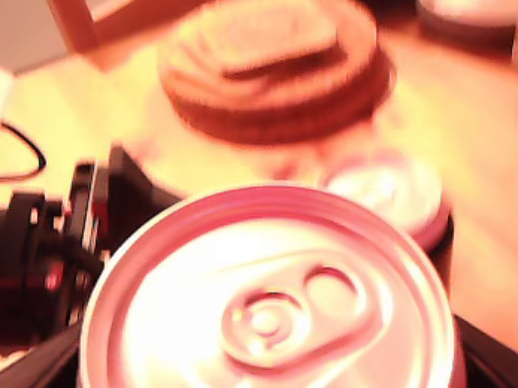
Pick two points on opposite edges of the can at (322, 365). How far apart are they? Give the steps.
Physical size: about 5.4 cm
Opposite edges: (79, 365), (463, 365)
Size in pixels = 463 - 79 = 384 px
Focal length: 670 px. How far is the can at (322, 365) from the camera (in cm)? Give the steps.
Distance = focal length * physical size / size in pixels = 670 * 5.4 / 384 = 9.4 cm
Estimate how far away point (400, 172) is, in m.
0.297
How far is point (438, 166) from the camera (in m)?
0.467
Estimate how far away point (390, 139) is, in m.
0.495
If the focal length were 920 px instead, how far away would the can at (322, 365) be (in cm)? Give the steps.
Distance = focal length * physical size / size in pixels = 920 * 5.4 / 384 = 12.9 cm
